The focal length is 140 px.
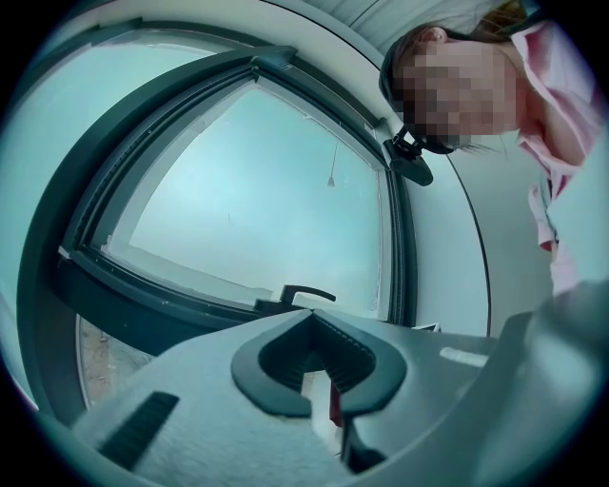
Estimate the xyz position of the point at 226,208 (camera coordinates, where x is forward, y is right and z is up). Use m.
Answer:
(0.282, -0.173, 0.070)

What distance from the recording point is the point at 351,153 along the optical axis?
2.013ft

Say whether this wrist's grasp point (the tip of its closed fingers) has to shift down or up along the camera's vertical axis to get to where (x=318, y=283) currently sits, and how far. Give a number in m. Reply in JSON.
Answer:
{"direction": "down", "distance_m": 0.057}

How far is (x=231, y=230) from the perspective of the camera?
280 mm

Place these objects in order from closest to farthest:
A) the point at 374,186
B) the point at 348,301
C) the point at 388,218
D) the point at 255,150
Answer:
the point at 255,150 → the point at 348,301 → the point at 388,218 → the point at 374,186

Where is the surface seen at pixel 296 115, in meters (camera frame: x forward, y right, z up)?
(0.476, -0.046, 0.512)

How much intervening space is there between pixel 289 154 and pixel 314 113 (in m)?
0.300

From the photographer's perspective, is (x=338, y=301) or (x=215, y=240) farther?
(x=338, y=301)

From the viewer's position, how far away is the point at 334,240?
0.426m

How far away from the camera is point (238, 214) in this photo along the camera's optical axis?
294 millimetres

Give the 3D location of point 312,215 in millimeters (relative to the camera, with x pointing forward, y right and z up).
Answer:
(401, 14, 73)

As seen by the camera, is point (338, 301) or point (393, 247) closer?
point (338, 301)

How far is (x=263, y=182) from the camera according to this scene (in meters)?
0.341

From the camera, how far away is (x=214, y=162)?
28.3 cm

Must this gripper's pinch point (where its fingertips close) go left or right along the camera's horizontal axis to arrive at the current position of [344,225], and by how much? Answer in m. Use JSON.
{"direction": "right", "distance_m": 0.115}

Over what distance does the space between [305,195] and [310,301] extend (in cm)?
29.0

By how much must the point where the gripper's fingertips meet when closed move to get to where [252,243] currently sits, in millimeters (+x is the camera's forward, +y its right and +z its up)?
(188, -126, 47)

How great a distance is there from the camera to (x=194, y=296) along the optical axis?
0.185m

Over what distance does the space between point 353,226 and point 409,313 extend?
0.369 meters

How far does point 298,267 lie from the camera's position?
34.3 centimetres

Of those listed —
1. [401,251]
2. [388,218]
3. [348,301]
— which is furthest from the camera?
[388,218]

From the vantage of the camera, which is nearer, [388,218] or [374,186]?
[388,218]

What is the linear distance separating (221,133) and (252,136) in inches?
3.52

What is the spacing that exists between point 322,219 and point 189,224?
32.9 centimetres

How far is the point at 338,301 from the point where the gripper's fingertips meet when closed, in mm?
309

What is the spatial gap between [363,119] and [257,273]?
54.38 inches

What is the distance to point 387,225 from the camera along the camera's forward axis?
567mm
